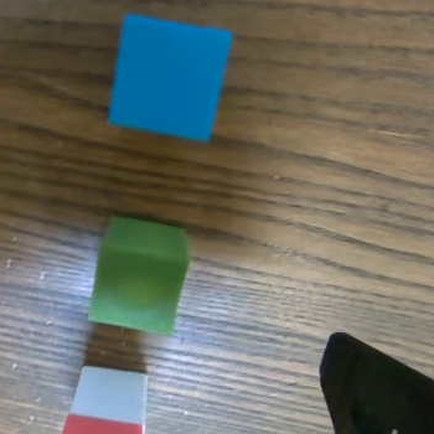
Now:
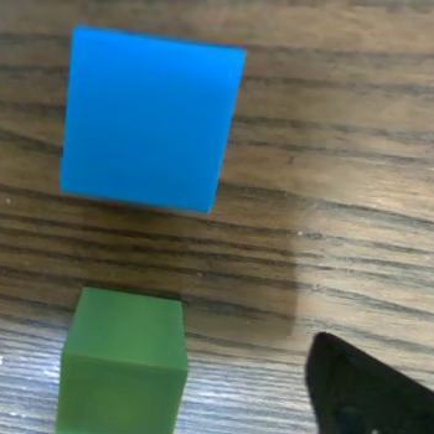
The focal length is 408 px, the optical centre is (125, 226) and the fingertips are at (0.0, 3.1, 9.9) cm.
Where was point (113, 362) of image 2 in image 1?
[136, 254]
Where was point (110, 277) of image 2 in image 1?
[132, 208]
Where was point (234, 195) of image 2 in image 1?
[227, 146]
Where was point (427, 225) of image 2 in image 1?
[368, 173]
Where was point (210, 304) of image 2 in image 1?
[207, 231]
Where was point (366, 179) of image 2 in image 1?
[324, 136]
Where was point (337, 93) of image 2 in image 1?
[302, 72]
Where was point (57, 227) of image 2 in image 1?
[94, 166]
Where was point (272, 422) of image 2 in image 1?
[252, 335]
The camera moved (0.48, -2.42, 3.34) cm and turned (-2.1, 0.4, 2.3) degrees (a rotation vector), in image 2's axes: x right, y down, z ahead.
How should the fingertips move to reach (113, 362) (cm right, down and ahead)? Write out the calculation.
Same point in image 1: (136, 254)
Lens distortion: small
Without the rotation = (136, 254) rotated by (2.1, -0.4, -2.3) degrees = (134, 239)
Parallax in y = 239 - 362 = -123 px
Pixels from centre = 239 - 226 = 13 px
Depth = (focal length × move down - pixels from centre × move ahead) / parallax = (408 × (-2.42) - 13 × 3.34) / (-123) = (-987.36 - 43.42) / (-123) = -1030.78 / (-123) = 8.4 cm
Right of the camera = (x - centre x) × depth / focal length = (113 - 125) × 8.4 / 408 = -0.2 cm
Down from the camera = (y - centre y) × depth / focal length = (362 - 226) × 8.4 / 408 = 2.8 cm
From the fingertips = (right, down, depth) - fingertips = (-0.2, 2.8, 8.4) - (0.0, 3.1, 9.9) = (-0.2, -0.3, -1.5) cm
Between the fingers? yes
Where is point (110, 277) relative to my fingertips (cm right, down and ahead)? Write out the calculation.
Same point in image 1: (132, 208)
Lens distortion: small
Without the rotation = (132, 208) rotated by (2.1, -0.4, -2.3) degrees = (128, 193)
Parallax in y = 193 - 277 = -84 px
Pixels from centre = 193 - 226 = -33 px
Depth = (focal length × move down - pixels from centre × move ahead) / parallax = (408 × (-2.42) - (-33) × 3.34) / (-84) = (-987.36 - (-110.22)) / (-84) = -877.14 / (-84) = 10.4 cm
Right of the camera = (x - centre x) × depth / focal length = (110 - 125) × 10.4 / 408 = -0.4 cm
Down from the camera = (y - centre y) × depth / focal length = (277 - 226) × 10.4 / 408 = 1.3 cm
From the fingertips = (right, down, depth) - fingertips = (-0.4, 1.3, 10.4) - (0.0, 3.1, 9.9) = (-0.4, -1.8, 0.5) cm
Between the fingers? maybe
